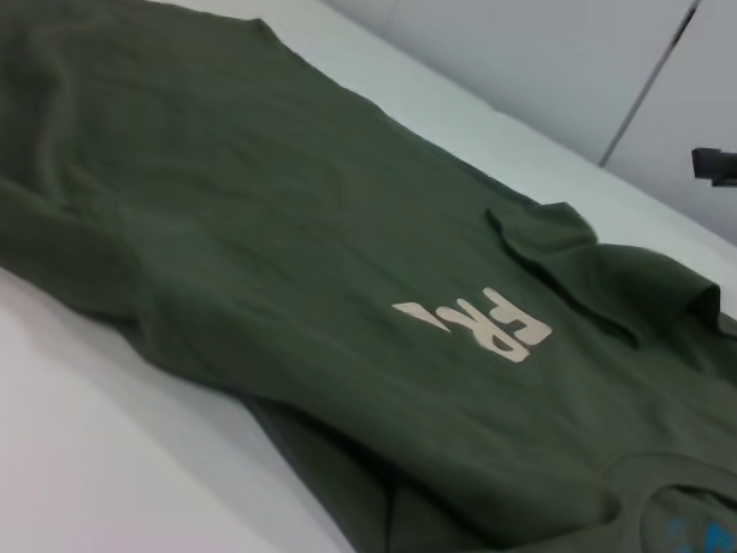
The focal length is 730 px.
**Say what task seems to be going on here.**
handling or folding a shirt

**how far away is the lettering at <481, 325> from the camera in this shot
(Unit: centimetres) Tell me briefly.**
39.1 cm, roughly.

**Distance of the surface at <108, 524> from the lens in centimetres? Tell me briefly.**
20.1 cm.

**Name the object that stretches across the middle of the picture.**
a dark green shirt

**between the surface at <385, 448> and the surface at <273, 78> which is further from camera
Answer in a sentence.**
The surface at <273, 78> is deeper.

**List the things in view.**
dark green printed shirt, white surface, pale panels behind, small black object at right edge

